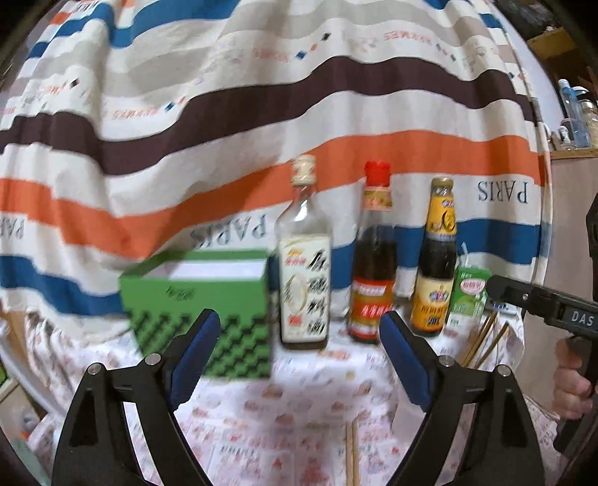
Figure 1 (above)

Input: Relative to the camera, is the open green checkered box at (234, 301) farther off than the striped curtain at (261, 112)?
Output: No
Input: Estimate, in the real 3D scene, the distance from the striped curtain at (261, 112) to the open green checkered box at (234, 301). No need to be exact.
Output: 25 centimeters
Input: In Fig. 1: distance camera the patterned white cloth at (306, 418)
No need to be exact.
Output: 28 centimeters
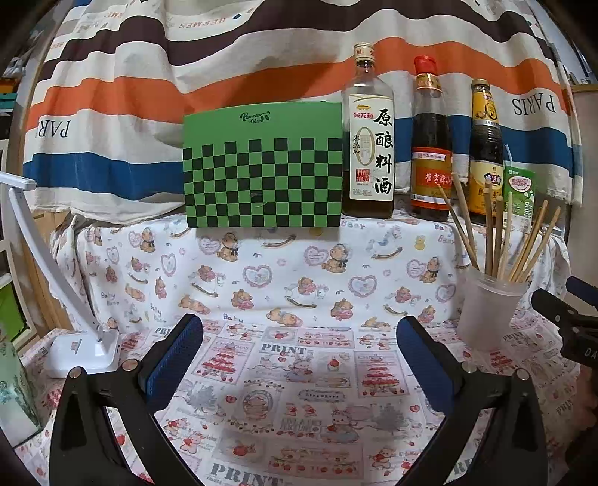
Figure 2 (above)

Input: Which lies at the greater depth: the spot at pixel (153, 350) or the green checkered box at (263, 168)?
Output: The green checkered box at (263, 168)
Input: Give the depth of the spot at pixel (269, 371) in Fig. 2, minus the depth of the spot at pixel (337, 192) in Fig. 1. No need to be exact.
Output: -7 centimeters
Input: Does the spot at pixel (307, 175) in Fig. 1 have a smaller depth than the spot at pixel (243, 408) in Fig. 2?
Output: No
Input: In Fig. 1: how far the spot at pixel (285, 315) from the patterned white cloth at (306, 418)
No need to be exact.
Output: 18 centimeters
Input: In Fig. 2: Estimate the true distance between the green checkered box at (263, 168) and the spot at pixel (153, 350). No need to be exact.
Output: 19 centimeters
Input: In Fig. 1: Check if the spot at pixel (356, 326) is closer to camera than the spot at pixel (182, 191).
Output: No
